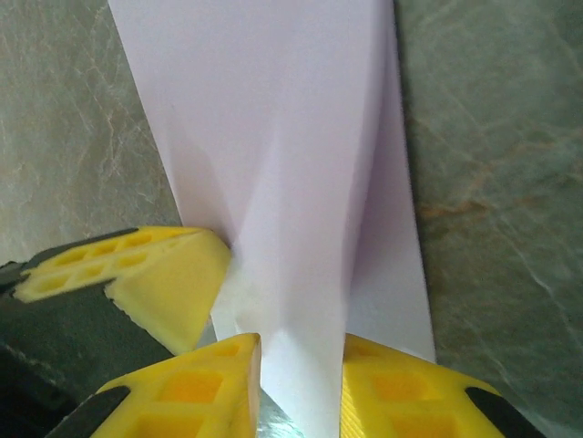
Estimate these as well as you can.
The camera sees the spot at (x=365, y=373) at a depth of 2.7 inches.
The camera sees the spot at (x=497, y=351) at a depth of 3.1 inches.
The 3D distance between the spot at (x=247, y=76) and the spot at (x=365, y=373) comes to 3.0 inches.
Between the spot at (x=247, y=76) and the spot at (x=393, y=93), the one lying at greater depth is the spot at (x=247, y=76).
Straight-line distance, the spot at (x=356, y=15) to the spot at (x=320, y=90): 0.7 inches.
The distance separating the spot at (x=497, y=351) and the spot at (x=393, y=93) is roughly 2.4 inches.
